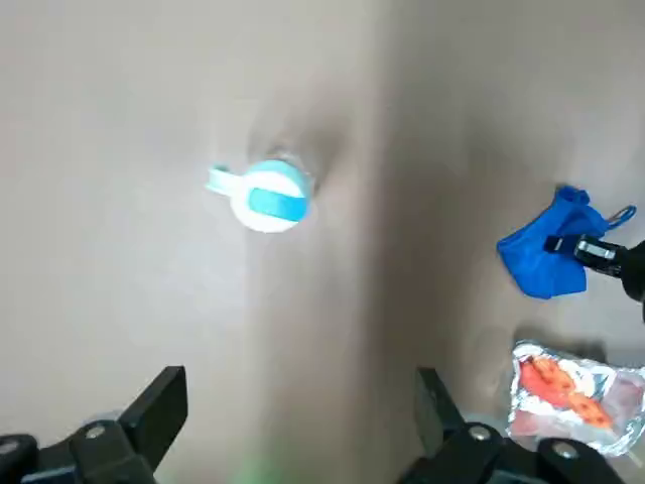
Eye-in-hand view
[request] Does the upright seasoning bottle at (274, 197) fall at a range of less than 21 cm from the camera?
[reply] No.
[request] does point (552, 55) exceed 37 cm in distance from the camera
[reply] Yes.
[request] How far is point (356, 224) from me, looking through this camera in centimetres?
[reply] 54.1
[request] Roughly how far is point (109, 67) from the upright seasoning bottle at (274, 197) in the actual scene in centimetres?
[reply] 32.9
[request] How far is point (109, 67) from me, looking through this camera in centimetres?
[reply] 48.4
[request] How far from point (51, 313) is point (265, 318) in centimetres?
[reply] 31.2
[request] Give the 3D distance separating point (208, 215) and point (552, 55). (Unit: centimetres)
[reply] 49.2
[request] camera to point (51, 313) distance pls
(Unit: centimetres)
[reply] 56.6
